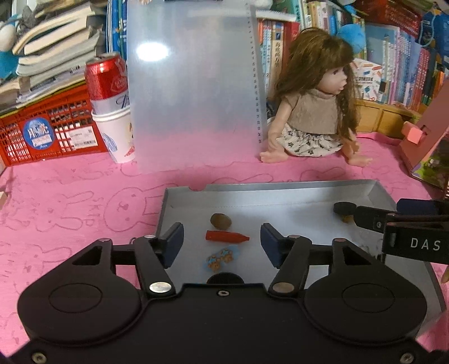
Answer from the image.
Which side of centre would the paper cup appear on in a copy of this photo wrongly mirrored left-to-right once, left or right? right
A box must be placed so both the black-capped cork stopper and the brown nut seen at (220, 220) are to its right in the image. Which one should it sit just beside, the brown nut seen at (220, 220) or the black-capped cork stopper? the brown nut
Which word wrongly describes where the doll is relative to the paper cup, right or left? left
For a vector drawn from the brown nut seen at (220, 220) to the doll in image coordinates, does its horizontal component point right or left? right
